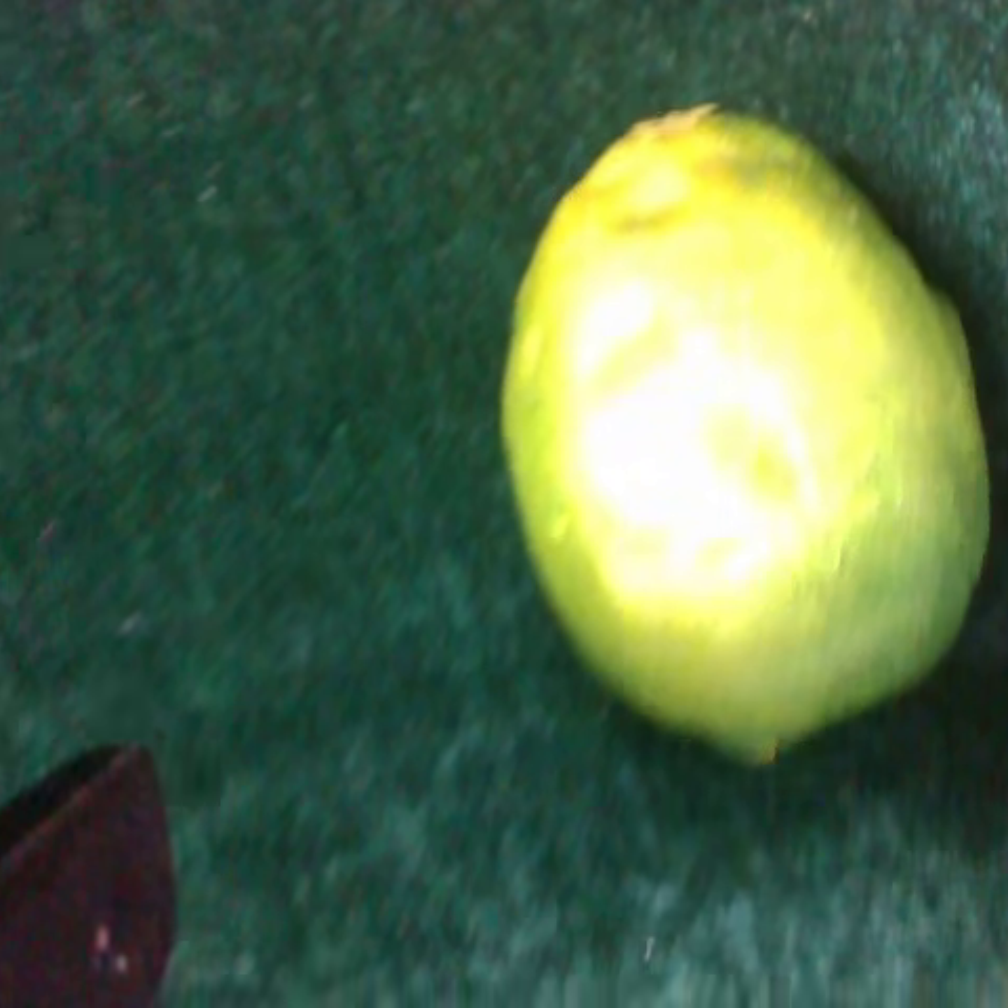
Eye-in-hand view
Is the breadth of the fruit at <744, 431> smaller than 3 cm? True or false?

false

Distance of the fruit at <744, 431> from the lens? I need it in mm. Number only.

146

